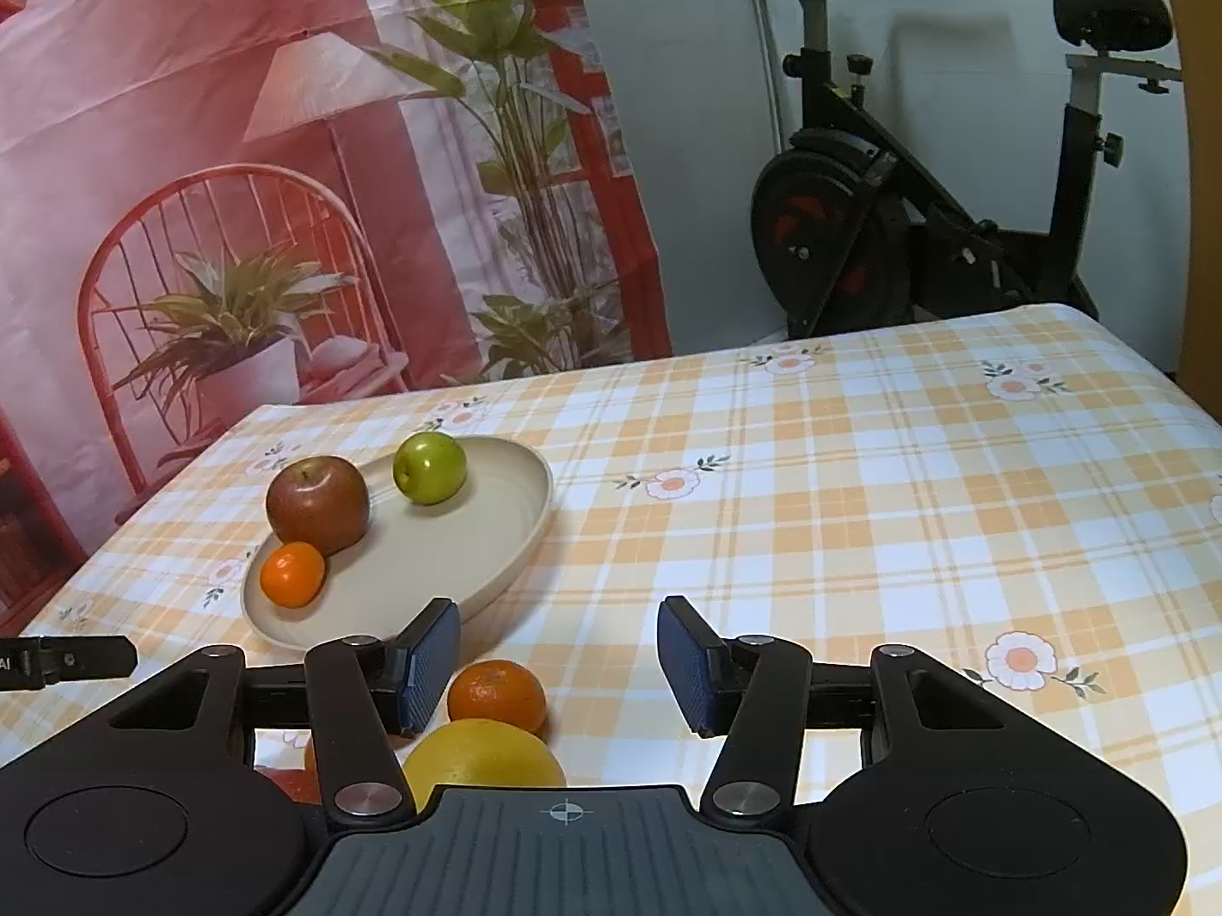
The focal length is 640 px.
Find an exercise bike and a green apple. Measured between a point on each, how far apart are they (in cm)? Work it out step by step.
Exercise bike: at (933, 220), depth ≈ 82.1 cm
Green apple: at (428, 467), depth ≈ 39.2 cm
Gap across the image ≈ 76.0 cm
Depth gap = 82.1 - 39.2 = 42.9 cm
Straight-line distance = sqrt(gap across the image^2 + depth gap^2) = sqrt(76.0^2 + 42.9^2) = 87.3 cm
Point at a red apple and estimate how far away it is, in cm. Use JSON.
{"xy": [317, 504], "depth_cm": 36.5}
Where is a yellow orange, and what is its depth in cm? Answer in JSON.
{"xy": [485, 758], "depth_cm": 17.8}
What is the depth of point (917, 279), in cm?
112.1
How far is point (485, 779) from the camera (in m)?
0.170
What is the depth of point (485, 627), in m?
0.306
